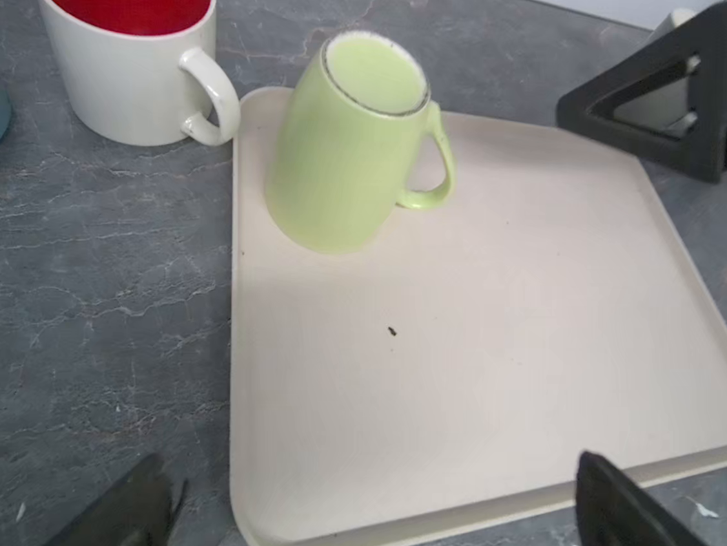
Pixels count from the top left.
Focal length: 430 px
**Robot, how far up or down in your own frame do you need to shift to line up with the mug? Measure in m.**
0.023 up

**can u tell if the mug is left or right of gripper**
left

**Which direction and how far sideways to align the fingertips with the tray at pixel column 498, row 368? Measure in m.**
0.078 right

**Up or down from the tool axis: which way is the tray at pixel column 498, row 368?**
down

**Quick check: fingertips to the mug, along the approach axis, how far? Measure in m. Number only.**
0.143

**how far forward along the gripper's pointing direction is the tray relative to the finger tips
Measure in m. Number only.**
0.146

